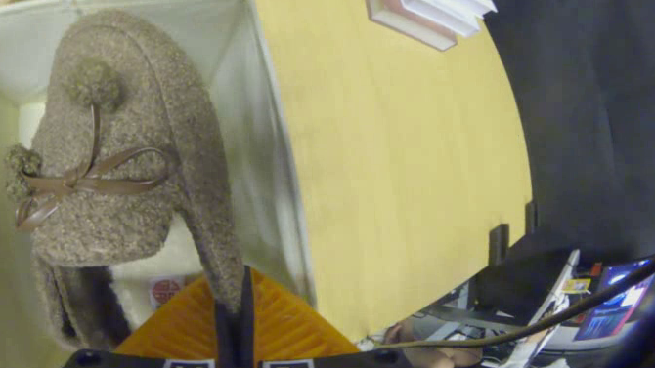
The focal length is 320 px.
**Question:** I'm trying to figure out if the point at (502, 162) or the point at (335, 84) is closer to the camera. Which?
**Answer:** point at (335, 84)

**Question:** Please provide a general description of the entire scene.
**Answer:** A brown woollen hat with ear flaps, pom-poms and a leather-like bow lies in a pale container on the left, beside a light yellow wood-like surface. Orange gripper fingers enter from the bottom edge, and a dark area fills the upper right. Assorted clutter, a cable and what appears to be a lit screen are visible at the lower right.

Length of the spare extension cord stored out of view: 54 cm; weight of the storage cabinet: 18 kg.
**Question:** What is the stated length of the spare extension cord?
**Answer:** 54 cm

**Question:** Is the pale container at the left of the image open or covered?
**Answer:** Open

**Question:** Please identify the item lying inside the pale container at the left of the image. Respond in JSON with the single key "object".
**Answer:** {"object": "hat"}

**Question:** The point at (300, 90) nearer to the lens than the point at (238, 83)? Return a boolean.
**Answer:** False

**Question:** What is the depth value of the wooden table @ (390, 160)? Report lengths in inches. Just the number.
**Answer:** 16.0

